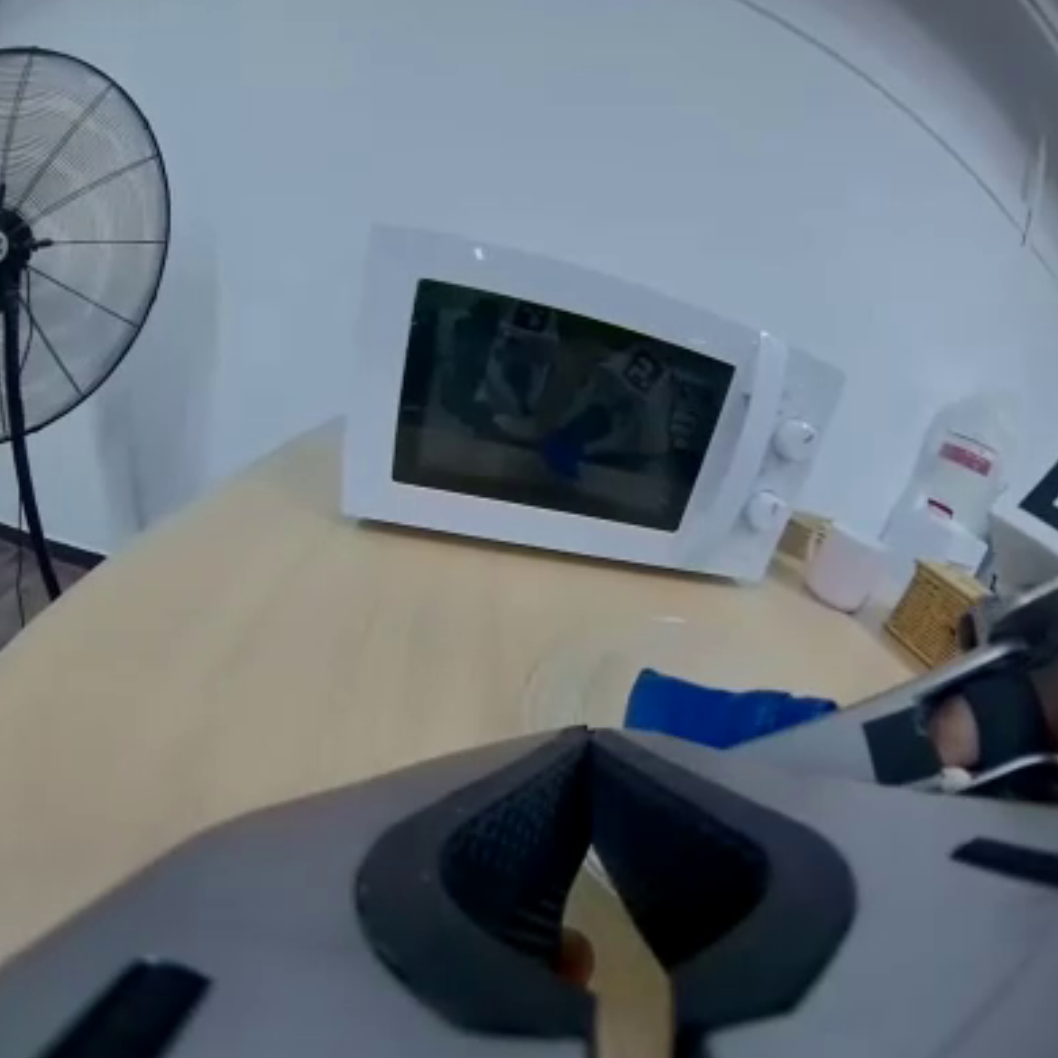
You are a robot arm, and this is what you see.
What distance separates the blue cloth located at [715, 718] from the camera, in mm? about 140 millimeters
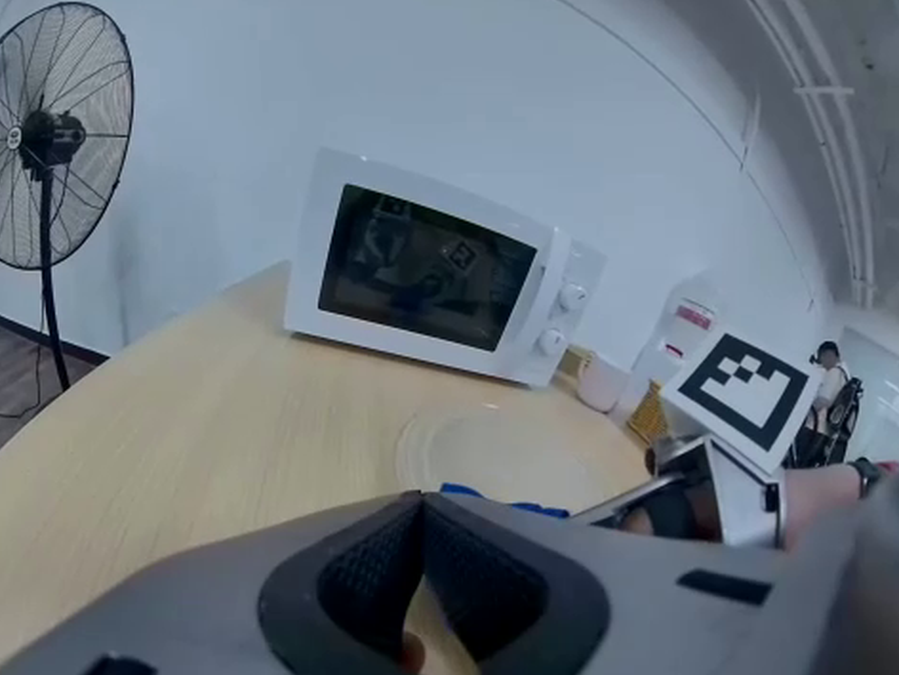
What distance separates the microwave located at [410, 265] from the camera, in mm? about 368 millimeters
